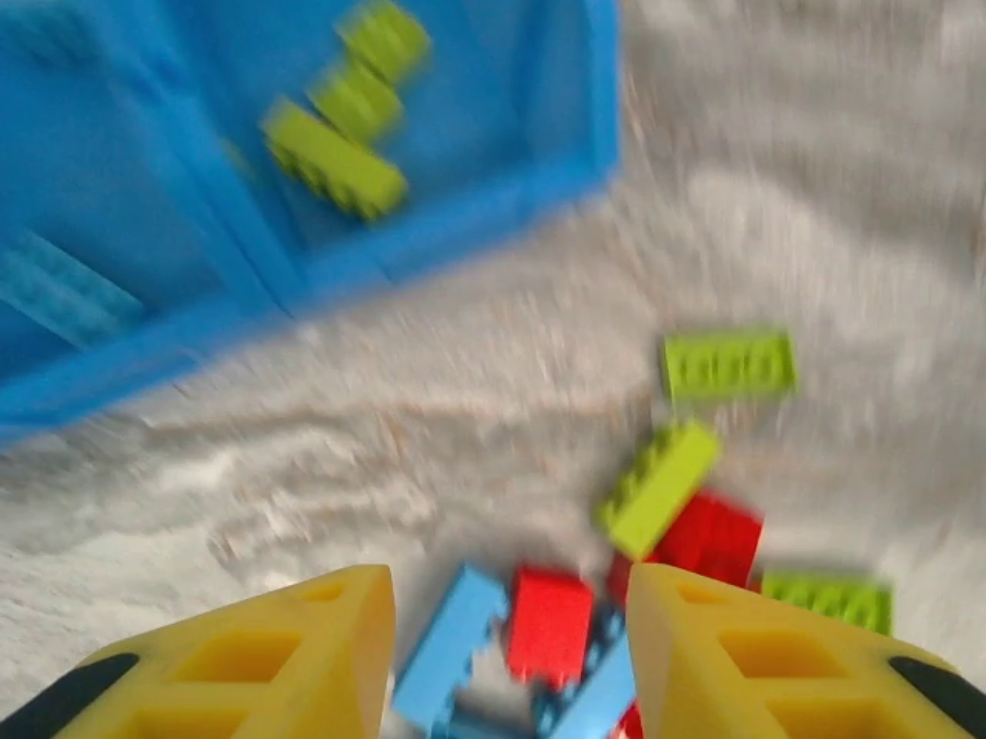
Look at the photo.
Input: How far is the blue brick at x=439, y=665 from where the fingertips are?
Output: 17.8 cm.
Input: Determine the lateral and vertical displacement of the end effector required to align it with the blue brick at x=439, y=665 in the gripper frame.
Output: Left by 2.7 cm, then down by 14.4 cm.
